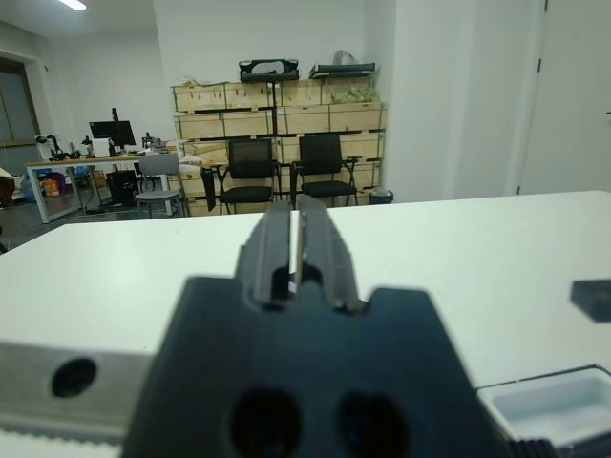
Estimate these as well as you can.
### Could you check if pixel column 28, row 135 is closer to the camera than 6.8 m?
yes

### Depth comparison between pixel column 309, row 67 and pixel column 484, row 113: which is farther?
That would be pixel column 309, row 67.

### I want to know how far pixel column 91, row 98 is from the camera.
Around 3.78 m.

